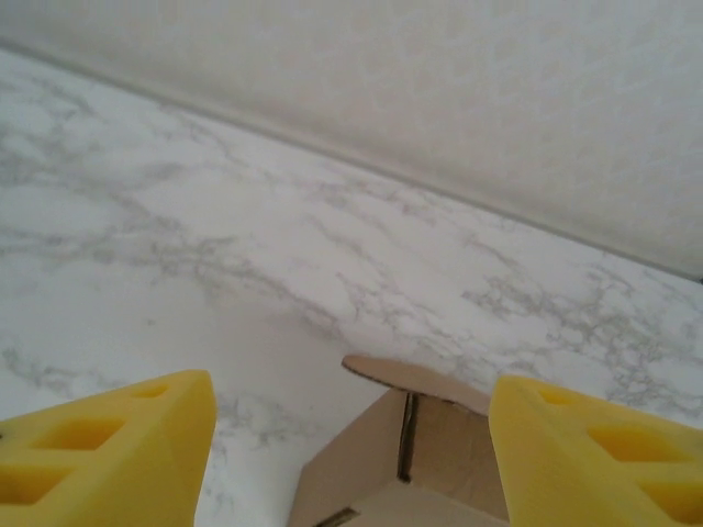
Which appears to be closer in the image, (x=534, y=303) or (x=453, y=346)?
(x=453, y=346)

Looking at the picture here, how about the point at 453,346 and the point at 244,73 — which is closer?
the point at 453,346

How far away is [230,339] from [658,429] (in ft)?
1.058

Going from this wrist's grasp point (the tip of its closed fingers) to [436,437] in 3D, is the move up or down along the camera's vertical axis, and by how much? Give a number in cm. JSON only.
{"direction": "down", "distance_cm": 4.8}

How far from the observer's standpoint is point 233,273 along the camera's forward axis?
39.2cm

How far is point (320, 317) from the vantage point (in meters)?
0.400

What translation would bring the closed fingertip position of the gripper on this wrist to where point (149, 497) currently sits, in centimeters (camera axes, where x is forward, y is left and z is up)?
(-2.7, 3.3, -0.8)

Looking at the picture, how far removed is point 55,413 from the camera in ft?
0.234

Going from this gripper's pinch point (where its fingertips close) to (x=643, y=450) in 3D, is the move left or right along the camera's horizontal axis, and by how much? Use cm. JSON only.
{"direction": "right", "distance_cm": 4.6}

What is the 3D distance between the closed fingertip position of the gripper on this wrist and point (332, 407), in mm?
271

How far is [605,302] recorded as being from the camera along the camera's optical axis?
601 mm

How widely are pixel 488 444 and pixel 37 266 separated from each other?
1.118ft

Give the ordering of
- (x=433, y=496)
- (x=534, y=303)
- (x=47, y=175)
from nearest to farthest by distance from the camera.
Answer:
(x=433, y=496), (x=47, y=175), (x=534, y=303)

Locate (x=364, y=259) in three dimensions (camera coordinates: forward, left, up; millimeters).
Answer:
(467, -15, 2)

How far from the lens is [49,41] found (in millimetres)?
479

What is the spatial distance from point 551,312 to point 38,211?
55.6cm

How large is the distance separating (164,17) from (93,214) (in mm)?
239

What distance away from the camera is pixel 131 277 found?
0.352 metres

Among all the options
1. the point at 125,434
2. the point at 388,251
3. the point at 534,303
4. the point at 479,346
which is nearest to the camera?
the point at 125,434

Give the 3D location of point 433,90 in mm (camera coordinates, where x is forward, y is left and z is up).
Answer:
(519, -101, 207)

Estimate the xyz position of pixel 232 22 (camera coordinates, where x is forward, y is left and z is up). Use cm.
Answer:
(46.2, 12.7, 25.9)

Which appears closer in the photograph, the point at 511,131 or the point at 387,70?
the point at 387,70

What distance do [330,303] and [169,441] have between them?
341 millimetres

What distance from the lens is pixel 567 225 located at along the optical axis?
703 millimetres

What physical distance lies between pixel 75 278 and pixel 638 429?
372mm

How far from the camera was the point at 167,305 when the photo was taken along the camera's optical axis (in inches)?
13.77

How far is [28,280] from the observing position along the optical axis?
0.319m
